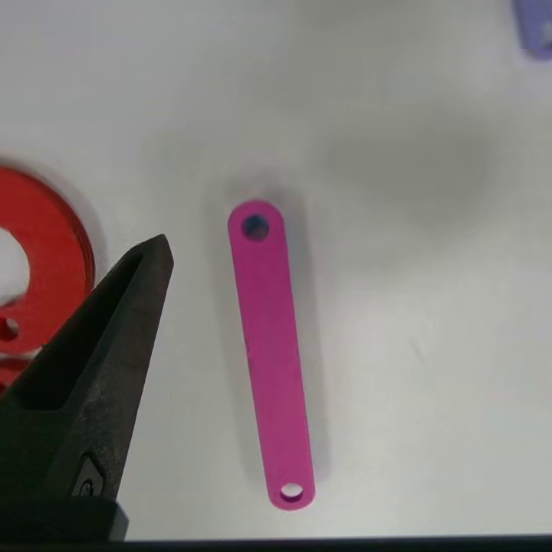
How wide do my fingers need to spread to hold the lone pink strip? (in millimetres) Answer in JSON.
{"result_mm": 20}
